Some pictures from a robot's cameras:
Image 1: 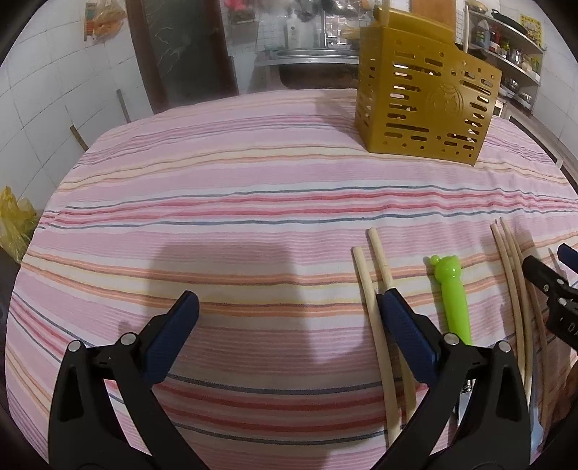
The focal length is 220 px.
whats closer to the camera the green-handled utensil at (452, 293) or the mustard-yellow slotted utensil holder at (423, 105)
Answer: the green-handled utensil
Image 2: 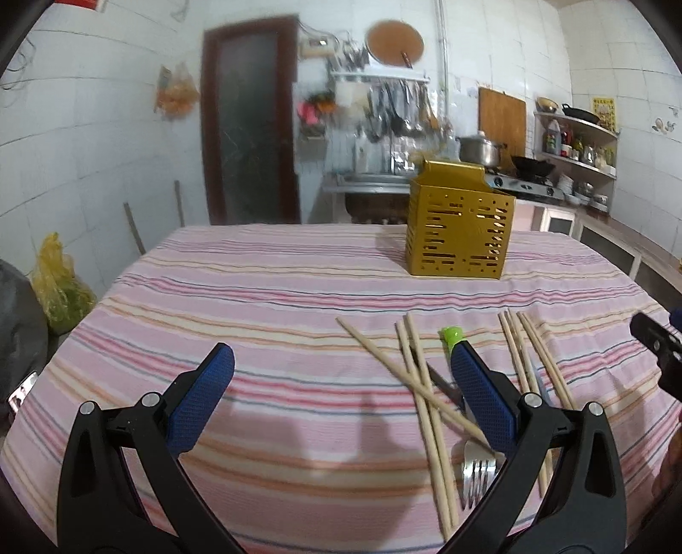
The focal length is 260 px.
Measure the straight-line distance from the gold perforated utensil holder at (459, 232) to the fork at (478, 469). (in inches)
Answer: 11.6 inches
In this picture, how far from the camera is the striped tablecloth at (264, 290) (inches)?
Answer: 12.8 inches
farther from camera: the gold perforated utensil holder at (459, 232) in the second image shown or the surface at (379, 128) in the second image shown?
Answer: the surface at (379, 128) in the second image shown
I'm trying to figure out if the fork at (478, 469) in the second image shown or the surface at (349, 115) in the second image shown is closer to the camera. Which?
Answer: the fork at (478, 469) in the second image shown
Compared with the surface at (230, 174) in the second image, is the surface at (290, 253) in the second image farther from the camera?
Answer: no
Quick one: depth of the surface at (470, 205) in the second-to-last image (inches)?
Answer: 5.9 inches
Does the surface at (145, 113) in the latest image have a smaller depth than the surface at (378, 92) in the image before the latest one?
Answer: no
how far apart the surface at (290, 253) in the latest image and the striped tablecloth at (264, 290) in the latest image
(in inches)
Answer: 4.5 inches
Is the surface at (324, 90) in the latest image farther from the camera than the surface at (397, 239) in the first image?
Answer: yes
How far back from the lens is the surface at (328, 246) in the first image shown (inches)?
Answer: 5.5 inches
